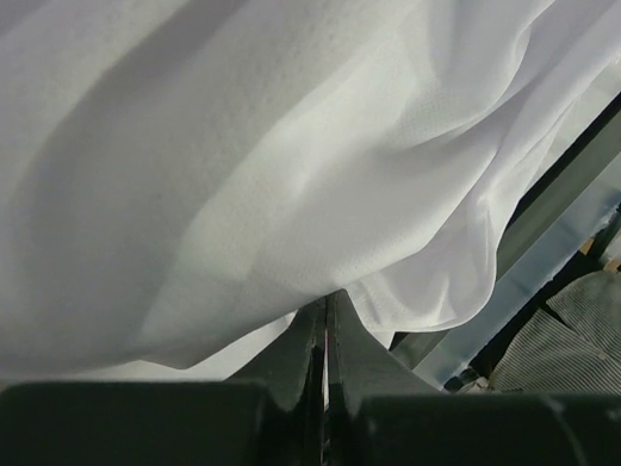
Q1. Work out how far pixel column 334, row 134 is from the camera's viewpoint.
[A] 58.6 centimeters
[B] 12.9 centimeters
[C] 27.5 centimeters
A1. [B]

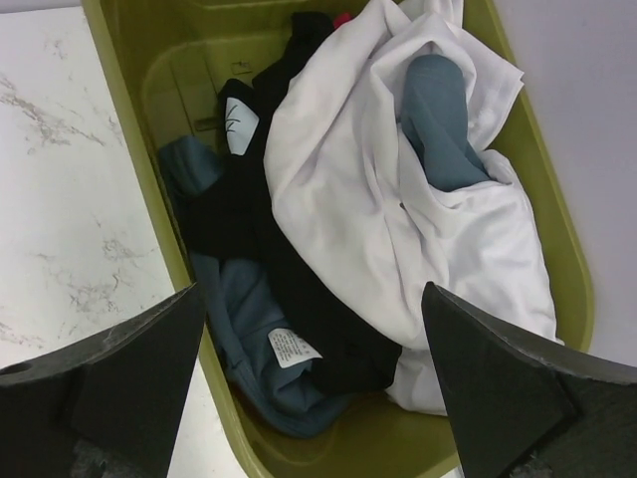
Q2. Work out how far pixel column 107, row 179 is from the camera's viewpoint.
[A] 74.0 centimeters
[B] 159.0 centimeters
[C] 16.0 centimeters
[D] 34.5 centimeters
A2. [D]

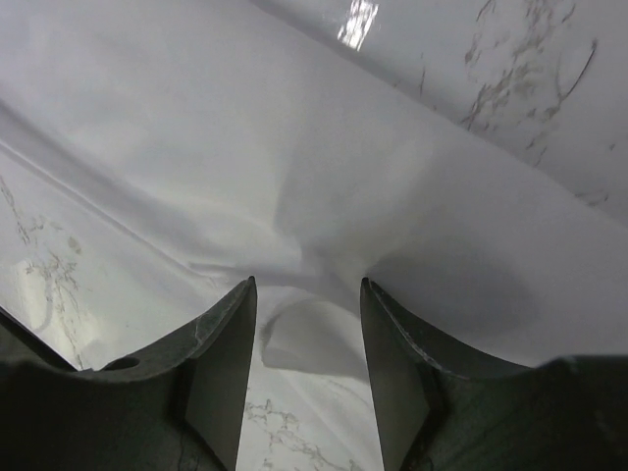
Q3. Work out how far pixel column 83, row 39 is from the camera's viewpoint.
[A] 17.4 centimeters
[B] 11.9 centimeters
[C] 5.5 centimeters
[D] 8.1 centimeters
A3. [A]

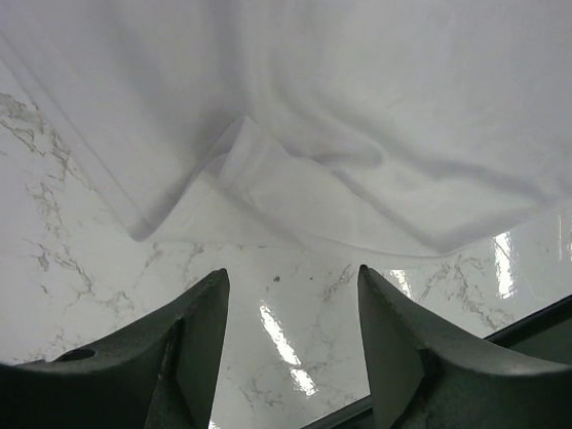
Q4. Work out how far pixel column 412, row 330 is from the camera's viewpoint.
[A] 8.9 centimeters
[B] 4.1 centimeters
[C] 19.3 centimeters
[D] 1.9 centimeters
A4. [A]

